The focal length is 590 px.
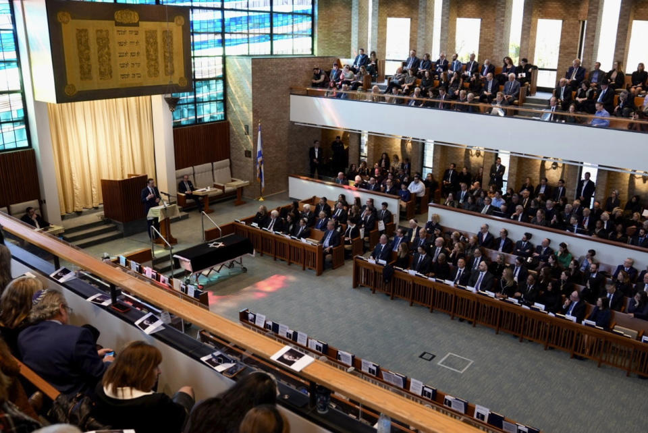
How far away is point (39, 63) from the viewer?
477 inches

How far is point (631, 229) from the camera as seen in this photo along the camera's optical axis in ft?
37.6

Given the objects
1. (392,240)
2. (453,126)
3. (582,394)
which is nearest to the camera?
(582,394)

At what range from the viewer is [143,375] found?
2771 millimetres

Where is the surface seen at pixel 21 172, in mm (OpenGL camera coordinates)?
(-6476, 931, -12719)

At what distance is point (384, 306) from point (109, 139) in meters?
8.13

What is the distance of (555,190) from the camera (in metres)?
14.7

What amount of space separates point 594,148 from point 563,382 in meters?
5.93

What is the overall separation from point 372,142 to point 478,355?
10146mm

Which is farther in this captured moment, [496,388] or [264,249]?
[264,249]

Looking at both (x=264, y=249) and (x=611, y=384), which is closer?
(x=611, y=384)

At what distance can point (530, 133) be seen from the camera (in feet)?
43.7

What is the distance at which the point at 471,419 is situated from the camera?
5.75m

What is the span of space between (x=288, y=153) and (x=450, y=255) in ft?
26.3

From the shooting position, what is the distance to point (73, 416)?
2992 mm

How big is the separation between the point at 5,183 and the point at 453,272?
9.37 metres

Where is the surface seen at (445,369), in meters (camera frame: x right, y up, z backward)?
(1.80, -2.27, -8.83)

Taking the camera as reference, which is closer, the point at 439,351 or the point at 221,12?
the point at 439,351

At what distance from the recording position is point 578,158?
501 inches

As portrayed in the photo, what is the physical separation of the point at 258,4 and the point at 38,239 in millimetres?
14845

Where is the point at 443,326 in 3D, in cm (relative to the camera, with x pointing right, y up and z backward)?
(205, -188, -1015)

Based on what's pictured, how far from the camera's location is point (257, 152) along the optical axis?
1648 cm

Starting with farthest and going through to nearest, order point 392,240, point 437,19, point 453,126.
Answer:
point 437,19 → point 453,126 → point 392,240
